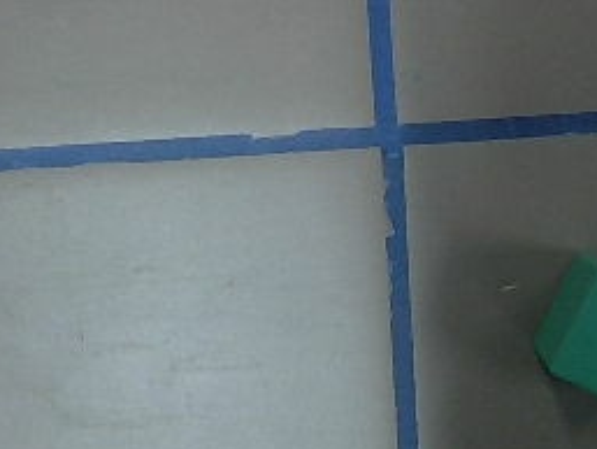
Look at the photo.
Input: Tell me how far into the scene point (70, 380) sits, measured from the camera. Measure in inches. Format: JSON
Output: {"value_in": 21.0}
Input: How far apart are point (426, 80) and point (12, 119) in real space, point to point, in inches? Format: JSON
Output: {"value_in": 7.5}
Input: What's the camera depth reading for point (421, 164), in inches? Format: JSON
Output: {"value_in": 19.7}
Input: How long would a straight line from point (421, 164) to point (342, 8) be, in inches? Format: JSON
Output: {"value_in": 3.1}
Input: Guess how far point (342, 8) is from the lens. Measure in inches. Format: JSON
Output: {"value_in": 19.2}
